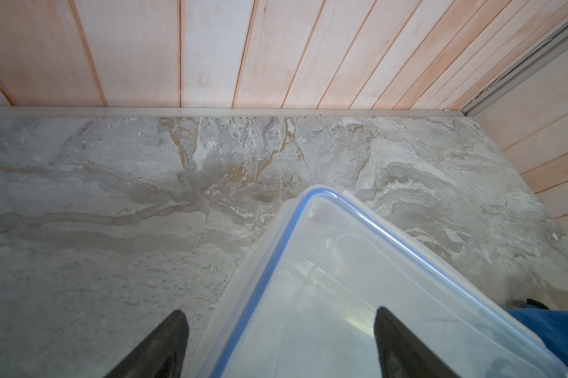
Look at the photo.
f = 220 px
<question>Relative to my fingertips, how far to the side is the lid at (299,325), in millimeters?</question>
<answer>14 to the right</answer>
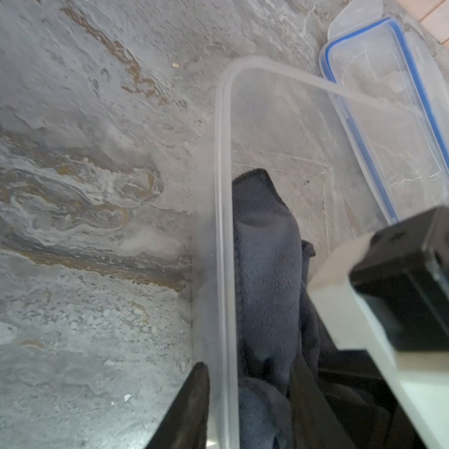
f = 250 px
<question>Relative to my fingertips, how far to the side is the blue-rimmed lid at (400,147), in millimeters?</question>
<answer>175 to the right</answer>
